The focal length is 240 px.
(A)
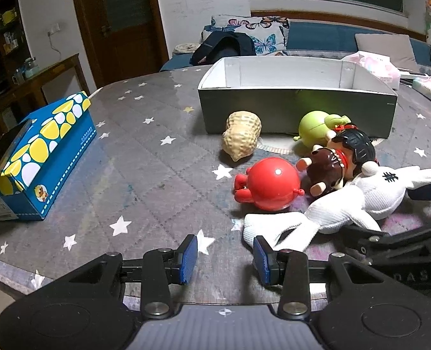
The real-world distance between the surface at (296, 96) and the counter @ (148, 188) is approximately 0.217 meters.
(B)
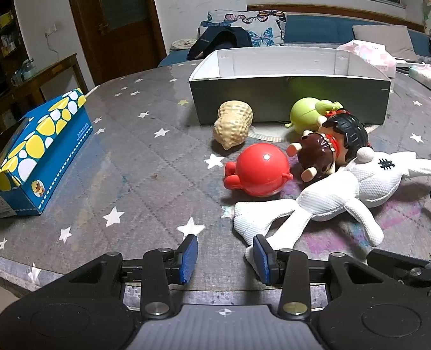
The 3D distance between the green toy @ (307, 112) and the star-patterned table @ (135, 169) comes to 0.222 meters.
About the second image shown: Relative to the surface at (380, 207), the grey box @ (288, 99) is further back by 0.105 meters.
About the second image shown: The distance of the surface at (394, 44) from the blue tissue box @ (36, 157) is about 2.390 meters.
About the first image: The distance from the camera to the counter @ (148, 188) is 0.274 meters.
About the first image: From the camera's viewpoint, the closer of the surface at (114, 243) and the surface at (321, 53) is the surface at (114, 243).
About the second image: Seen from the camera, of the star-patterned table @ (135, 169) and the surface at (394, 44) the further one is the surface at (394, 44).
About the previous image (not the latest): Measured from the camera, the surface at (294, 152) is 0.291 meters away.
